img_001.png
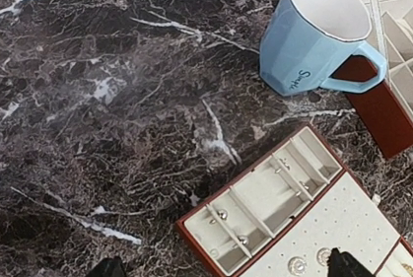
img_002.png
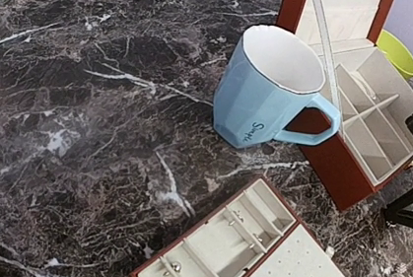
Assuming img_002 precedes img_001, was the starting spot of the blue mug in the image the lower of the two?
Yes
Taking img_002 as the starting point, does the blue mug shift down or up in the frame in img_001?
Up
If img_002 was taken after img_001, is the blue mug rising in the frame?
No
